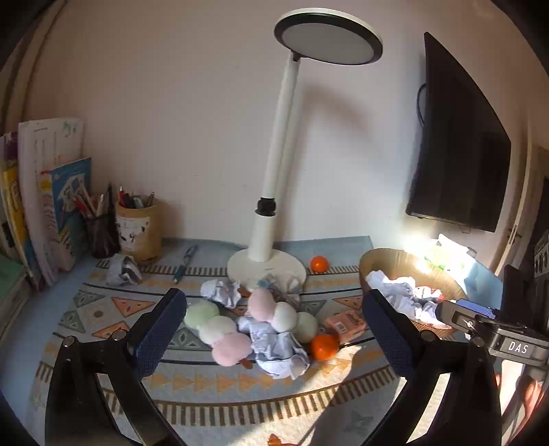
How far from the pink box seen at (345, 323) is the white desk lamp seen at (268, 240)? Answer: Approx. 0.216 m.
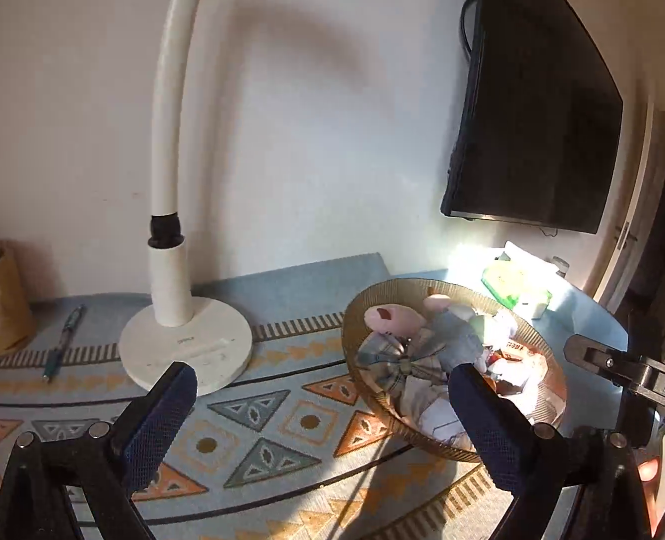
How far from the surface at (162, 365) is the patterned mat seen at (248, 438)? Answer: Approx. 0.117 m.
